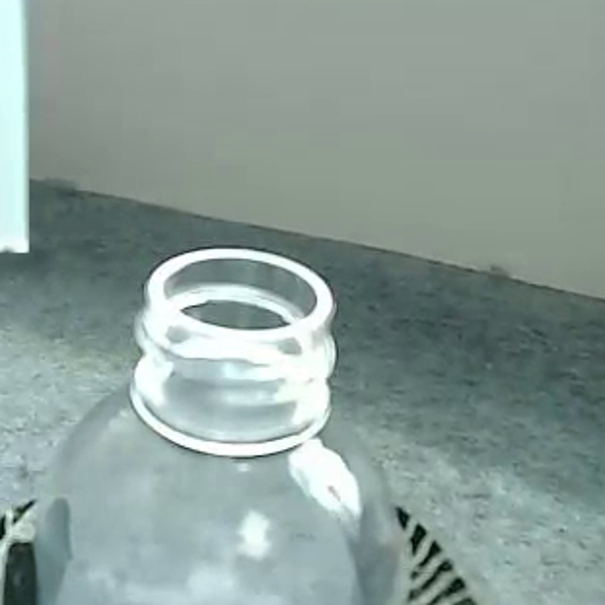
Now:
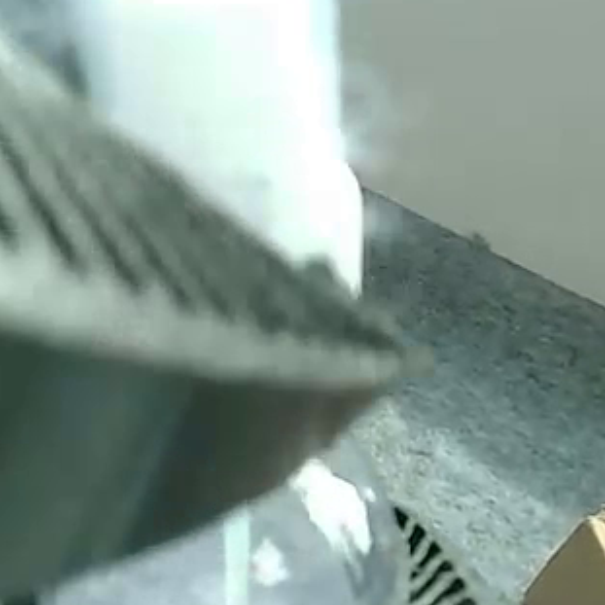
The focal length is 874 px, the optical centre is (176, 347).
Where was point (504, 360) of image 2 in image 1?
[547, 384]
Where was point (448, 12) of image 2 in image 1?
[405, 70]
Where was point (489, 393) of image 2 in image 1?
[537, 421]
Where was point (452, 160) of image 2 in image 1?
[448, 203]
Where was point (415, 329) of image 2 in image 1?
[449, 374]
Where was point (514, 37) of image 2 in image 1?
[474, 77]
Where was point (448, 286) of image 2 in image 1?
[474, 324]
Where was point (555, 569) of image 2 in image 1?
out of view
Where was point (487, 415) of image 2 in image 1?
[539, 443]
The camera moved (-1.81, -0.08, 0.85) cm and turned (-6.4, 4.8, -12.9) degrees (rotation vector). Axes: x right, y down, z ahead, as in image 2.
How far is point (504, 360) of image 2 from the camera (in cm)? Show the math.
In image 1: (547, 384)
Lens distortion: small
Without the rotation = (547, 384) rotated by (6.4, -4.8, 12.9) degrees = (457, 359)
Disparity in x = 457 - 504 = -47 px
Pixels from centre = 457 - 176 = 281 px
Depth = (focal length · move right - pixels from centre · move ahead) / disparity = (874 · (-1.81) - 281 · 0.85) / (-47) = (-1581.94 - 238.85) / (-47) = -1820.79 / (-47) = 38.7 cm
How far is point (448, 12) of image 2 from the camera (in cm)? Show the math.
In image 1: (405, 70)
Lens distortion: small
Without the rotation = (405, 70) rotated by (6.4, -4.8, 12.9) degrees = (404, 18)
Disparity in x = 404 - 448 = -44 px
Pixels from centre = 404 - 176 = 228 px
Depth = (focal length · move right - pixels from centre · move ahead) / disparity = (874 · (-1.81) - 228 · 0.85) / (-44) = (-1581.94 - 193.8) / (-44) = -1775.74 / (-44) = 40.4 cm
